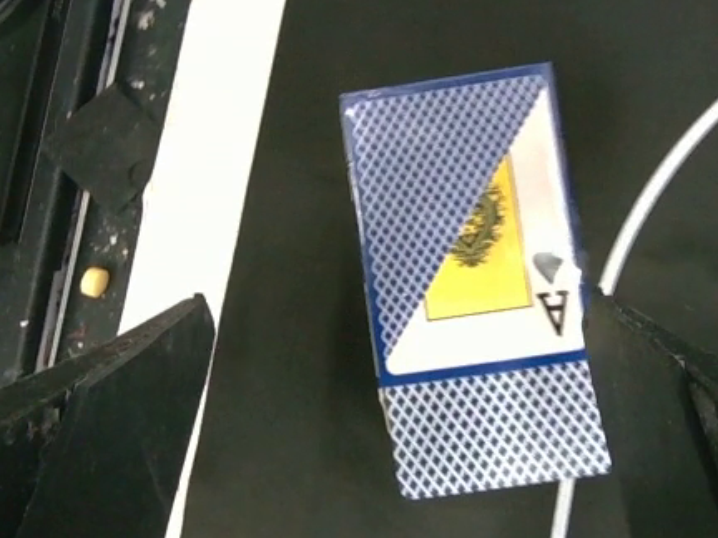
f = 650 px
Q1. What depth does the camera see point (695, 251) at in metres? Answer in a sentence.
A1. Point (695, 251) has a depth from the camera of 0.201 meters.

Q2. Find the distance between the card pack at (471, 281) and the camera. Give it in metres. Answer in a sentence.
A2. The estimated depth of the card pack at (471, 281) from the camera is 0.192 meters.

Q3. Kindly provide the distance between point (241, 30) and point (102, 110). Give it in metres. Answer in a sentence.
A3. The real-world distance between point (241, 30) and point (102, 110) is approximately 0.059 meters.

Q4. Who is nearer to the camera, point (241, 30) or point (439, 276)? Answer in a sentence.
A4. From the camera's viewpoint, the closer of point (241, 30) and point (439, 276) is point (439, 276).

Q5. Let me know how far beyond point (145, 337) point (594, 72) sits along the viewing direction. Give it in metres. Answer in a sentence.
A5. The extra depth of point (594, 72) over point (145, 337) is 0.083 meters.

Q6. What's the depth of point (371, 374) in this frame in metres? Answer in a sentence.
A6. The depth at point (371, 374) is 0.219 meters.

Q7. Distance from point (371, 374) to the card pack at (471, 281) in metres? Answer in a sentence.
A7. The real-world distance between the card pack at (471, 281) and point (371, 374) is approximately 0.050 meters.

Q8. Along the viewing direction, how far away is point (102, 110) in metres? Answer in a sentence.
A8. In this image, the depth of point (102, 110) is roughly 0.241 meters.

